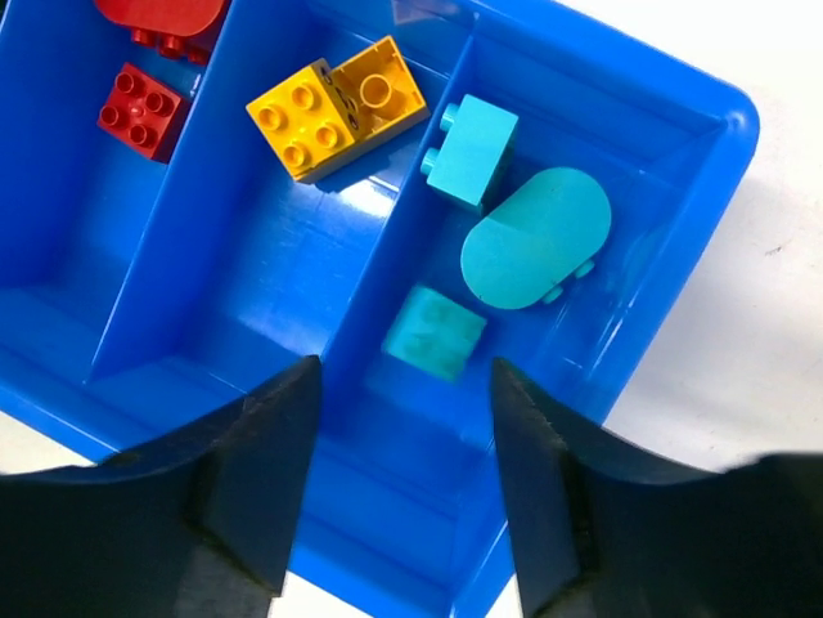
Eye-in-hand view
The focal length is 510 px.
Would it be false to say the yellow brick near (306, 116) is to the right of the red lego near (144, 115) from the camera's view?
No.

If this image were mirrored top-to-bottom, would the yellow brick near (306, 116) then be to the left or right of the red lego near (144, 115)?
Right.

